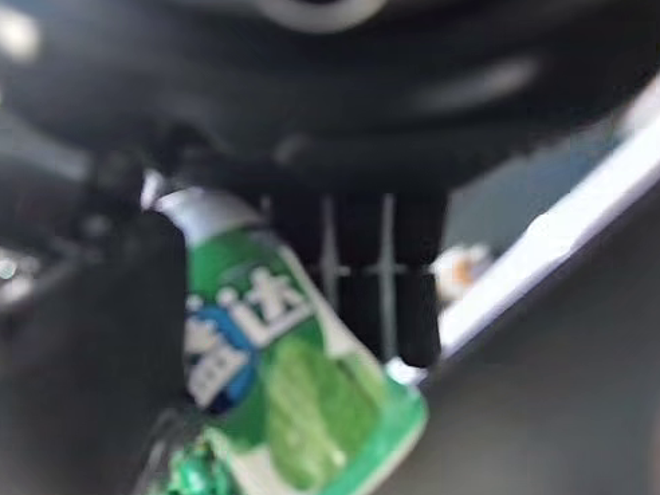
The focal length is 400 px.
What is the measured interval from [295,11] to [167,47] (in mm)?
15

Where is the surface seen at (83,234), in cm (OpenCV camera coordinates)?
(-2.9, -0.1, 5.1)

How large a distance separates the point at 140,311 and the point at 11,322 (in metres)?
0.014

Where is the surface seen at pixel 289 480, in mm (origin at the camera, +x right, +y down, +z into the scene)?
(-7, 41, 69)

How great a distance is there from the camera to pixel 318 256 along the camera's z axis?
10.2cm

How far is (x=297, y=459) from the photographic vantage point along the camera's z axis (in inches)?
2.71

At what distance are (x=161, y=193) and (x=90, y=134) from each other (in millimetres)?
29

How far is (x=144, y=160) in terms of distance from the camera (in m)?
0.060

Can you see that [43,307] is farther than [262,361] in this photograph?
No

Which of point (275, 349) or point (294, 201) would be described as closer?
point (275, 349)

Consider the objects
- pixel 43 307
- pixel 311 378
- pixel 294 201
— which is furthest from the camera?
pixel 294 201

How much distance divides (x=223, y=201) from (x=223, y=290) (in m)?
0.021

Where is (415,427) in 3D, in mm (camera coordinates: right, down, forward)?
(16, 34, 75)

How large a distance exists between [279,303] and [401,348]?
0.134 feet

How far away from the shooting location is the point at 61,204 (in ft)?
0.167

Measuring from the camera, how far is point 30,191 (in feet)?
0.166

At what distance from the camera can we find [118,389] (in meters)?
0.055

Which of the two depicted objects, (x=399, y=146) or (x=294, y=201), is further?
(x=294, y=201)

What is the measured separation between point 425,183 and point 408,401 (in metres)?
0.042

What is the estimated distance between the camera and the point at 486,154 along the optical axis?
63 millimetres

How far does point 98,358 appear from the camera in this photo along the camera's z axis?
0.052m

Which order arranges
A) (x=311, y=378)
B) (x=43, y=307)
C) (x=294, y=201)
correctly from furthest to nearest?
(x=294, y=201) → (x=311, y=378) → (x=43, y=307)

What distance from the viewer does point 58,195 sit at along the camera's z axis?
0.051 metres
